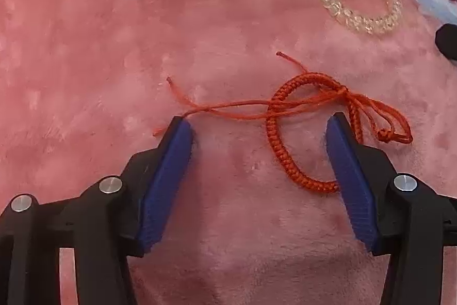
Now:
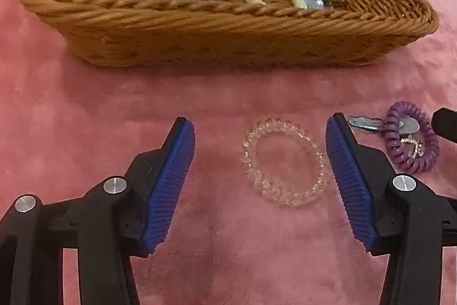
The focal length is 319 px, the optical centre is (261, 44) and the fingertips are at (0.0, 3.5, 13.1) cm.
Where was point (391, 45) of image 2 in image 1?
out of view
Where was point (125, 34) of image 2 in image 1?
out of view
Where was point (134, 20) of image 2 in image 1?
out of view
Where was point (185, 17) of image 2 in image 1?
out of view
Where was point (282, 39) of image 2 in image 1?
out of view
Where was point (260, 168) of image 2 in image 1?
[339, 2]
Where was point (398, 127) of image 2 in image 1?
out of view
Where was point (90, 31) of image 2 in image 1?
out of view
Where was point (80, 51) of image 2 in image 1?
out of view
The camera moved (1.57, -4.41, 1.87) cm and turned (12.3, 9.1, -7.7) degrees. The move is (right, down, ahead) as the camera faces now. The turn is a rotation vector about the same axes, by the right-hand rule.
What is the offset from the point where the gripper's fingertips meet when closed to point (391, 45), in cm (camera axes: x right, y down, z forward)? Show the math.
Match in image 1: out of view, so can't triangulate
Depth: about 22.2 cm
Right of the camera: about 9.7 cm
Down from the camera: about 0.0 cm
Offset = (right, down, depth) - fingertips = (9.7, 0.0, 22.2) - (0.0, 3.5, 13.1) = (9.7, -3.5, 9.1) cm
Would closing now pinch that exact spot? no
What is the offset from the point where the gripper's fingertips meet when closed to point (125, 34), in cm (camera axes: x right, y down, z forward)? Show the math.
Match in image 1: out of view, so can't triangulate
Depth: about 14.8 cm
Right of the camera: about -6.7 cm
Down from the camera: about -0.5 cm
Offset = (right, down, depth) - fingertips = (-6.7, -0.5, 14.8) - (0.0, 3.5, 13.1) = (-6.7, -4.0, 1.7) cm
Would closing now pinch that exact spot? no
